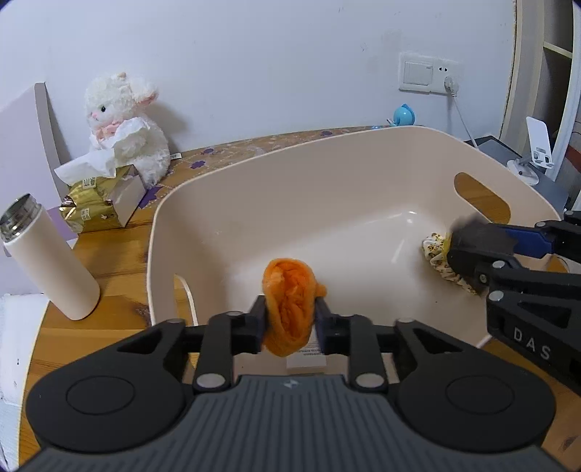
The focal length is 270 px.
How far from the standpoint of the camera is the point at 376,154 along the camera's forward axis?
0.267 metres

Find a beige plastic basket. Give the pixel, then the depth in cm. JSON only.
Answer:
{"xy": [254, 189], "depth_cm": 23.7}

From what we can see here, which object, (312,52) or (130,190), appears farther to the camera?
(312,52)

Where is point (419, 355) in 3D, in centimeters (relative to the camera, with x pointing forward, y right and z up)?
(6.7, 3.7, -3.4)

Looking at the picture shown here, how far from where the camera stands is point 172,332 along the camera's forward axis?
0.272 feet

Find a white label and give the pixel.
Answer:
[305, 360]

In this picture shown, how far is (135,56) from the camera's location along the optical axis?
0.374 metres

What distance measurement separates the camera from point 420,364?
6.2 centimetres

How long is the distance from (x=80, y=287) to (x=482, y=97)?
3.005 ft

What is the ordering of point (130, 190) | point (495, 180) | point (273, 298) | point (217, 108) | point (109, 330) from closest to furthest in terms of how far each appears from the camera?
point (273, 298), point (495, 180), point (109, 330), point (130, 190), point (217, 108)

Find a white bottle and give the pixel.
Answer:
(46,261)

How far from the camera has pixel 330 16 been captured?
0.387m

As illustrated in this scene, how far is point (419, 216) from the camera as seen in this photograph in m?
0.310

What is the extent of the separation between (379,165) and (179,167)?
0.381 meters

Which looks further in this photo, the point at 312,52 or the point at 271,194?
the point at 312,52

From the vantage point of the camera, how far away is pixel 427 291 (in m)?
0.241

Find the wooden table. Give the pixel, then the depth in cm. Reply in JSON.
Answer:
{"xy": [109, 254], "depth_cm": 32.6}

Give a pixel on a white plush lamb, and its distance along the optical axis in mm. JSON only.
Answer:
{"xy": [126, 127], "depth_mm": 368}

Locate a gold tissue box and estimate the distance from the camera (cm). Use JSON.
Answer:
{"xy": [98, 207], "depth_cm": 34.1}

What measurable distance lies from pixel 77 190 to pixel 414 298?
509 millimetres

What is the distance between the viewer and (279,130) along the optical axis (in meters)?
0.547

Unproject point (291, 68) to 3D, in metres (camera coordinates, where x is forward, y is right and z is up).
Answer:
(0.457, 0.002, 0.328)

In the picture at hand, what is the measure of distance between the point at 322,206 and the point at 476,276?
17.8 cm
